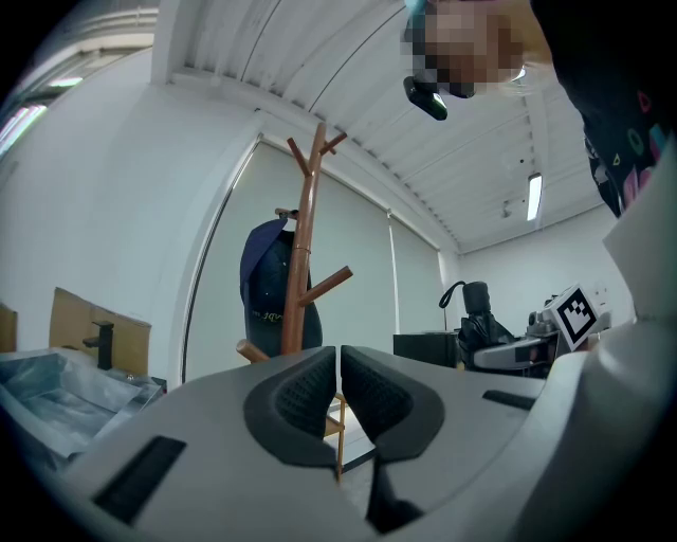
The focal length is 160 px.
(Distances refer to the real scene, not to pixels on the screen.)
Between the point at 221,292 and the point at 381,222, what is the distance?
76.65 inches

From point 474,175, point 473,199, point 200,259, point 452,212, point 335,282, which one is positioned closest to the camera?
point 335,282

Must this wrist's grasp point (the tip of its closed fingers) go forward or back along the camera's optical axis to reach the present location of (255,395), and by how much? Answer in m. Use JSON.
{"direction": "back", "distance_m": 0.064}

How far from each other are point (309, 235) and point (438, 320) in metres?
3.040

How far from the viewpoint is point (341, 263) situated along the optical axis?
147.0 cm

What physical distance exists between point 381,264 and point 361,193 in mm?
964

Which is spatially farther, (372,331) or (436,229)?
(436,229)

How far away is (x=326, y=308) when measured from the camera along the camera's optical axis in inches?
49.01

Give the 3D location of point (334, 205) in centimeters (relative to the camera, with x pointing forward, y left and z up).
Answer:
(162.6, 4.5, 67.5)

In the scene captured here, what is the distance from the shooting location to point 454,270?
3182 millimetres

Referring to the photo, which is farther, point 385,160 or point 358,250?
point 385,160

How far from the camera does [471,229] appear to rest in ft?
9.710

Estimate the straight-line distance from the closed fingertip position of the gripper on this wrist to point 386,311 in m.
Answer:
1.698

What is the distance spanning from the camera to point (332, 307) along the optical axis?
4.211 feet

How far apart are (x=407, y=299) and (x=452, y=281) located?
1.776 m

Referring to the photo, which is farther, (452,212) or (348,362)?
(452,212)

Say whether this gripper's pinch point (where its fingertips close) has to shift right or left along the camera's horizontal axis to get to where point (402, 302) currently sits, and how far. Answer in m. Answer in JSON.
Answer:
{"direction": "right", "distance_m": 0.793}

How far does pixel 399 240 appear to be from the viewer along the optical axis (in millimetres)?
2246

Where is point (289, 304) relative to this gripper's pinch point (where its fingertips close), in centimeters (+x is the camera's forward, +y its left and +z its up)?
(13.2, 8.6, -0.2)

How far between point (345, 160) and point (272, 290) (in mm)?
1932

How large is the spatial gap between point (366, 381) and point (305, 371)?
0.033m

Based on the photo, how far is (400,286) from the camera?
196.8cm

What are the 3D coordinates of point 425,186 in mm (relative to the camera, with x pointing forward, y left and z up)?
(2207, -1388, 1323)

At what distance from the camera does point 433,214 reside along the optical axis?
2750 mm

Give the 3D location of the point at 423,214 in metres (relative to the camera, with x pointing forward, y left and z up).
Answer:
(2.515, -1.475, 0.961)

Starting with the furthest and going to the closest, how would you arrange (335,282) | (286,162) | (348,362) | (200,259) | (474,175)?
(474,175) → (286,162) → (200,259) → (335,282) → (348,362)

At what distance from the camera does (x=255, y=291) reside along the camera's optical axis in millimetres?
245
